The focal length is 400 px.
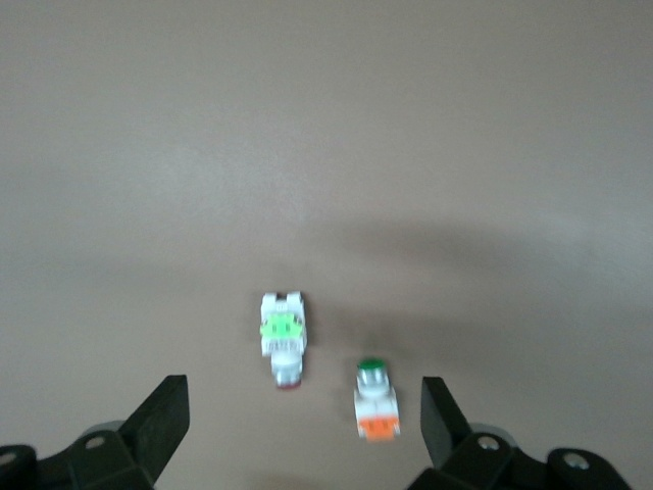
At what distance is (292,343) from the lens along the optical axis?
1.137 ft

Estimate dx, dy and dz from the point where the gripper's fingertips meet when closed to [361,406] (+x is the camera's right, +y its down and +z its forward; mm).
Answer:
(38, 76, 182)

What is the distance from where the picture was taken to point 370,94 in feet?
1.139

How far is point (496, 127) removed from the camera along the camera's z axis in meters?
0.344

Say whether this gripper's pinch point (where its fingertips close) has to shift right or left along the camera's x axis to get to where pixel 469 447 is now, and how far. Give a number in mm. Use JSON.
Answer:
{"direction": "right", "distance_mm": 47}

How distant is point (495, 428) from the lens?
0.370 m

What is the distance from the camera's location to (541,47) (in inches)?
13.22

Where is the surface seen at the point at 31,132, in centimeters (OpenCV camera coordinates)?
(-27.9, -10.9, 36.6)

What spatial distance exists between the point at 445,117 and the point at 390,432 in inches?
11.02

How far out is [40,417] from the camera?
1.291ft

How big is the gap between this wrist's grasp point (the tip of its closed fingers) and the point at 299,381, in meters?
0.204

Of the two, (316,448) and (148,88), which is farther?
(316,448)

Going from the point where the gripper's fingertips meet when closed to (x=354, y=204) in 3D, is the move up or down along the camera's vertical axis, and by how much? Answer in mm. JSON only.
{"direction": "up", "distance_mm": 102}

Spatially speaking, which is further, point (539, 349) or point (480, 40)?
point (539, 349)

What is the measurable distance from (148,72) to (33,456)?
1.127 ft

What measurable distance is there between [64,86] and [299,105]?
21.8 cm

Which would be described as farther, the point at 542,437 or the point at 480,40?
the point at 542,437

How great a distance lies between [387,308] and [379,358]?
0.048 meters

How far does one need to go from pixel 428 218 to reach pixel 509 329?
126mm

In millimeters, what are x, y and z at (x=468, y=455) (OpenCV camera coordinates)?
(35, 53, 100)

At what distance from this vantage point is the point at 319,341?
0.371m

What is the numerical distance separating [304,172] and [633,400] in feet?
1.203

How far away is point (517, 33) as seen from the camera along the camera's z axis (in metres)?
0.336

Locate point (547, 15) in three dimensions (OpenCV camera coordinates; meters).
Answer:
(0.185, -0.199, 0.333)

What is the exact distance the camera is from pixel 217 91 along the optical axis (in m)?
0.354
